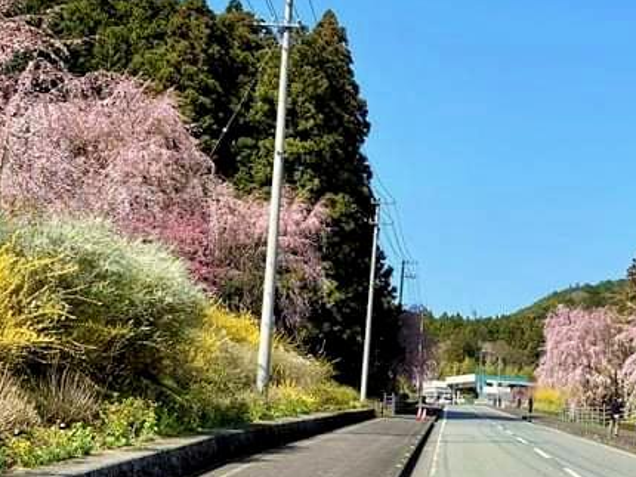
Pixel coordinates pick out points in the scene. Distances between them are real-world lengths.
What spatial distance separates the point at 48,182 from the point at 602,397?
198 feet

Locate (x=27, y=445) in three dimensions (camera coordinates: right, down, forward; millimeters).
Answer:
(-3318, 2385, 12935)

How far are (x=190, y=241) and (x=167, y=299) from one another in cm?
2040

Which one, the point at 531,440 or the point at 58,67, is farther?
the point at 531,440

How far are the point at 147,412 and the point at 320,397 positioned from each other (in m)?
23.8

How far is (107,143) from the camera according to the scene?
34.0 m

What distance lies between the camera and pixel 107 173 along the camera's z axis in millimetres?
31290

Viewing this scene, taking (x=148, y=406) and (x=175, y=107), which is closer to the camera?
(x=148, y=406)

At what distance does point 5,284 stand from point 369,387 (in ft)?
187

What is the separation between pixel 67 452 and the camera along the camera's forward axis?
13466mm

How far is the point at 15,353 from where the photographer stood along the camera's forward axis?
1480 centimetres

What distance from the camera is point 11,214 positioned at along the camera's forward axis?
1731 cm

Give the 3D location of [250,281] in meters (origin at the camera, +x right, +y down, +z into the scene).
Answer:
(-2.75, 1.80, 46.13)

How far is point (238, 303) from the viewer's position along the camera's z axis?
46.8 m

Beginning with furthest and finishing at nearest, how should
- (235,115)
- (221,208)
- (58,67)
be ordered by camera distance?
(235,115)
(221,208)
(58,67)

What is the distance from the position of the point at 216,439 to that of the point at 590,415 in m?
56.2

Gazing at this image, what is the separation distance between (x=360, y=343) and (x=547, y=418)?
76.1ft

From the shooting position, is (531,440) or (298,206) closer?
(531,440)

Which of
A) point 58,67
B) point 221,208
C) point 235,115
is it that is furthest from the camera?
point 235,115

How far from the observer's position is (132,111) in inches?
1396

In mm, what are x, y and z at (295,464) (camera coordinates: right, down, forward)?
(-407, 4176, 20300)

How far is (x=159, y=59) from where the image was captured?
175ft

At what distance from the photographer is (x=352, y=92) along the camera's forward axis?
56573 mm
